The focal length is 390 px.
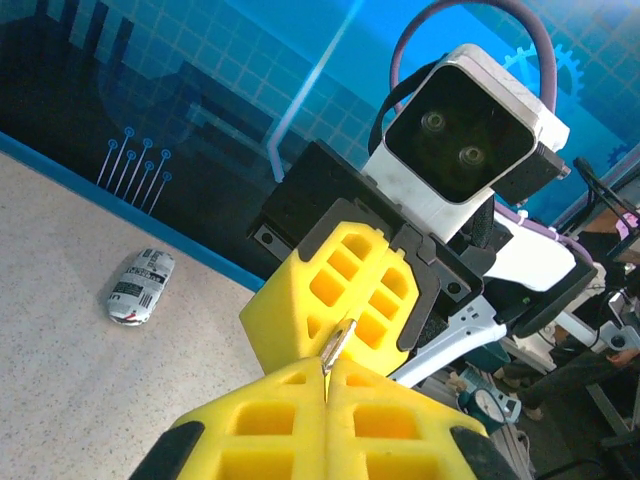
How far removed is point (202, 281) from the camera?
27.75 inches

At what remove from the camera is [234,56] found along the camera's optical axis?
62.4 cm

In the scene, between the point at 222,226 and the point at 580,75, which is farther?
the point at 222,226

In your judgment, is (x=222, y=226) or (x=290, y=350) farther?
(x=222, y=226)

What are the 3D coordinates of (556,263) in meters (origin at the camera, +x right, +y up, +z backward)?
(0.253, -0.026, -0.413)

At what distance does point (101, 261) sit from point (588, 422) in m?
3.570

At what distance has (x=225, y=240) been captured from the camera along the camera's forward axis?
788 millimetres

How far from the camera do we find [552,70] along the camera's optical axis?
0.592ft

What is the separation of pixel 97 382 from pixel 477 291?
475mm

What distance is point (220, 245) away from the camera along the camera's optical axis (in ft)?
2.609

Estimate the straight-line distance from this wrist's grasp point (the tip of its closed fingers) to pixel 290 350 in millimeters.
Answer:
19

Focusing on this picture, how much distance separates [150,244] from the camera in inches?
27.51

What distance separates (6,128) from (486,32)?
84.6 centimetres

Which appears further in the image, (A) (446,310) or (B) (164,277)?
(B) (164,277)

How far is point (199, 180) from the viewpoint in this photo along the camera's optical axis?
731 millimetres

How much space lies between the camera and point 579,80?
604 mm

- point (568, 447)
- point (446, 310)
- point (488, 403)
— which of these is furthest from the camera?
point (568, 447)

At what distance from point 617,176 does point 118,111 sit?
0.867 meters

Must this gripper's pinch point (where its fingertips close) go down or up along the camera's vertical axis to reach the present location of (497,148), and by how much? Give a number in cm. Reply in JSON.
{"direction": "up", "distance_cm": 6.5}

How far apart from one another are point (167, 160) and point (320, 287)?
675mm

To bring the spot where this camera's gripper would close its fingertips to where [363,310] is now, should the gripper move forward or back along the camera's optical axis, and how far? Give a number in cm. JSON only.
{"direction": "forward", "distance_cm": 3.1}

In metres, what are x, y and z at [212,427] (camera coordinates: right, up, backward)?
(-0.017, -0.030, -0.062)

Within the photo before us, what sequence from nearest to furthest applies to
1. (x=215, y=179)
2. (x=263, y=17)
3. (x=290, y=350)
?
(x=290, y=350) → (x=263, y=17) → (x=215, y=179)

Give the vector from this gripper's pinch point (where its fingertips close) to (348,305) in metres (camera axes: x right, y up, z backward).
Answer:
(0.008, 0.014, -0.029)

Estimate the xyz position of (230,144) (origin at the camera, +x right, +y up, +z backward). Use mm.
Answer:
(-160, 169, -694)

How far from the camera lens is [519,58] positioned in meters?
0.596

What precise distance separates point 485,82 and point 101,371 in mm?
531
